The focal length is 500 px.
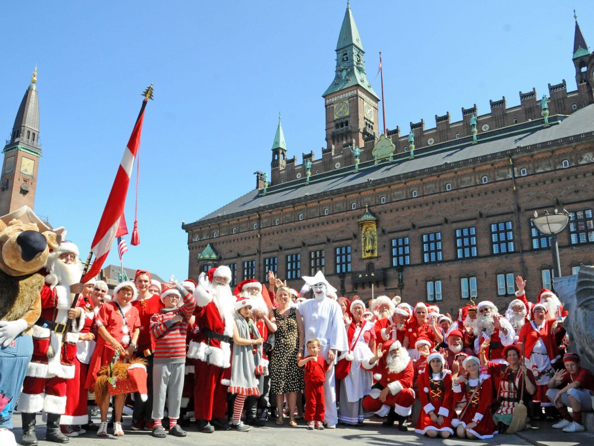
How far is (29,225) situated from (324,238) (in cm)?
3268

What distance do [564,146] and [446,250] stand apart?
8737mm

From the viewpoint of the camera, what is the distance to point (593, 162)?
2704 cm

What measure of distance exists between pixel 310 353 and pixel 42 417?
3846 millimetres

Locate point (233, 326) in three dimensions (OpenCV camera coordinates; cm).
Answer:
(-89, 145, 701)

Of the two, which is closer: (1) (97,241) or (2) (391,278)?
(1) (97,241)

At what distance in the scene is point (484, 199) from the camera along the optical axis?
30.3 metres

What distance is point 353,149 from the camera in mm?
42959

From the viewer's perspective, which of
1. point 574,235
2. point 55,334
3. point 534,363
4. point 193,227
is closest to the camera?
point 55,334

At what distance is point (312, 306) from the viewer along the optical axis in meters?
8.06

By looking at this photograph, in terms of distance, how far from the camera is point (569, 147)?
27.8 meters

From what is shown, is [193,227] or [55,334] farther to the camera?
[193,227]

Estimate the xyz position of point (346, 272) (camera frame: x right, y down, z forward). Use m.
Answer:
(3.51, 3.53, 35.73)

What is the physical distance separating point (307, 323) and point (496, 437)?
3109mm

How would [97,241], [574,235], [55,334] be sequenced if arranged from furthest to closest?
[574,235] > [97,241] > [55,334]

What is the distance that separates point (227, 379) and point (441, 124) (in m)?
35.2

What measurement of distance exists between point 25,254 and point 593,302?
21.2 feet

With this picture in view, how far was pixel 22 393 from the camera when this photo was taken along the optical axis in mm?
5280

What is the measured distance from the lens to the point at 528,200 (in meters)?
28.7

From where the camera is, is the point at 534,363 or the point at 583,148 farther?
the point at 583,148

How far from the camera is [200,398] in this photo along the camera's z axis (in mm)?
6725

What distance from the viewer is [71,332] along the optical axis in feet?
18.6

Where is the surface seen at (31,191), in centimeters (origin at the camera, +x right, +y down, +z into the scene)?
(-4067, -476, 7644)
